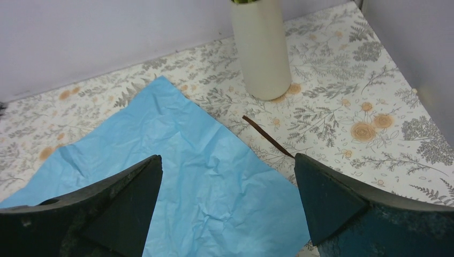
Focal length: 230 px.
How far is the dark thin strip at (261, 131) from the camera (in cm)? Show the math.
Actual span: about 12.8 cm
Edge pixels: (243, 115), (290, 157)
Span in the image = sqrt((290 - 243)^2 + (157 - 115)^2) = 63 px
Depth = focal length * actual span / span in the image = 230 * 12.8 / 63 = 46.7 cm
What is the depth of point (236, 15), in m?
0.35
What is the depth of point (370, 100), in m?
0.43
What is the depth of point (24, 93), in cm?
76.6
